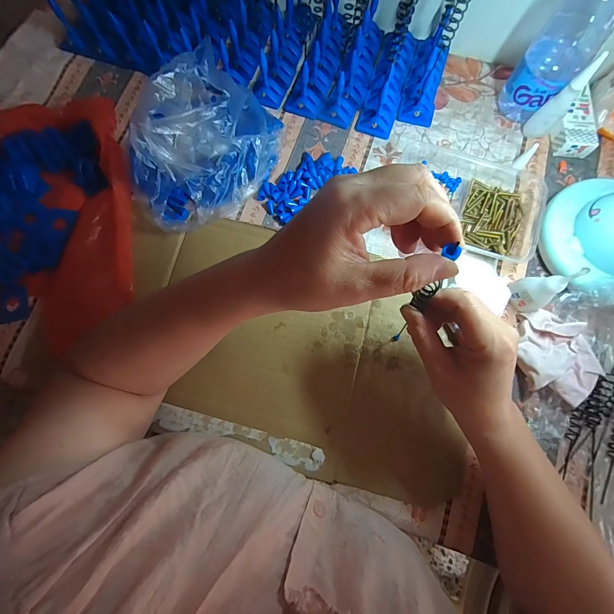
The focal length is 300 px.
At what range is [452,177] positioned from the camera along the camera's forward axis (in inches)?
15.10

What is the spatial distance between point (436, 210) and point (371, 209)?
0.108 ft

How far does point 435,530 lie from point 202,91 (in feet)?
1.73

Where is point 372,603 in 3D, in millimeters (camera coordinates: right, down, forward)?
(44, 202, 207)

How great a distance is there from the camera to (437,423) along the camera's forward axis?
313 mm

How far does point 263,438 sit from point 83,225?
1.070ft

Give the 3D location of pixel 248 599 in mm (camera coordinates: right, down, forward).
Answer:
(-36, 180, 188)

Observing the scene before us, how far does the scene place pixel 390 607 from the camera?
210 mm

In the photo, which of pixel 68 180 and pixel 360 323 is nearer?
pixel 360 323

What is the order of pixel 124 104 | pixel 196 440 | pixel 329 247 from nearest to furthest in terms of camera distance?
pixel 329 247 < pixel 196 440 < pixel 124 104

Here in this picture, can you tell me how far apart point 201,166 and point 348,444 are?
1.120ft

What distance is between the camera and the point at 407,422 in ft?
1.04

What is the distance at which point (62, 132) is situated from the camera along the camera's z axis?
388 millimetres

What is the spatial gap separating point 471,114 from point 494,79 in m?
0.07

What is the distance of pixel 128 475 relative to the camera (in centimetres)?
21.9

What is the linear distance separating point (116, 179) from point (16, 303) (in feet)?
0.62

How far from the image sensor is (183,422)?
1.068 ft

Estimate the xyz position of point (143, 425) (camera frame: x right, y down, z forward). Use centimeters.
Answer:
(-15.3, 11.1, 28.6)

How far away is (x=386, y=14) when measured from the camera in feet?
1.34

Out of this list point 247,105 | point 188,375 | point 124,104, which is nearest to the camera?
point 188,375

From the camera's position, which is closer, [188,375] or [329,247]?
[329,247]

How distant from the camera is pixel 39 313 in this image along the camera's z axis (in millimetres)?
353

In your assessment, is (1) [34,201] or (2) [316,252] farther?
(1) [34,201]
